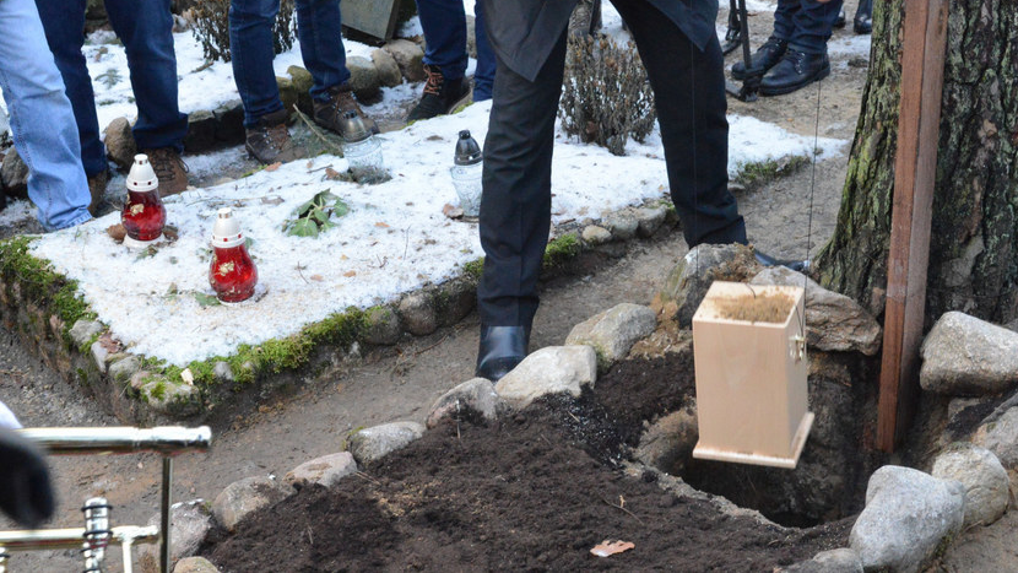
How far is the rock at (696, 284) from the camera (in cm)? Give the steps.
Opposite edges: (660, 318), (750, 247)
True size ≈ 31.4 cm
Apparent size = √((750 - 660)² + (318 - 247)²) = 115 px
Focal length ≈ 1240 px
Depth = focal length × true size / apparent size = 1240 × 31.4 / 115 = 338.6 cm
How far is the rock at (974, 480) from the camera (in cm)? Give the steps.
Opposite edges: (953, 446), (997, 520)
True size ≈ 18.4 cm
Apparent size = √((997 - 953)² + (520 - 446)²) = 86 px
Depth = focal length × true size / apparent size = 1240 × 18.4 / 86 = 265.3 cm
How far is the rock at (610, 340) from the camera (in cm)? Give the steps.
Opposite edges: (565, 345), (635, 303)
True size ≈ 21.8 cm
Apparent size = √((635 - 565)² + (345 - 303)²) = 82 px
Depth = focal length × true size / apparent size = 1240 × 21.8 / 82 = 329.7 cm
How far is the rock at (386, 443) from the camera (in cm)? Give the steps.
Opposite edges: (354, 459), (422, 424)
True size ≈ 17.8 cm
Apparent size = √((422 - 354)² + (459 - 424)²) = 76 px
Depth = focal length × true size / apparent size = 1240 × 17.8 / 76 = 290.4 cm
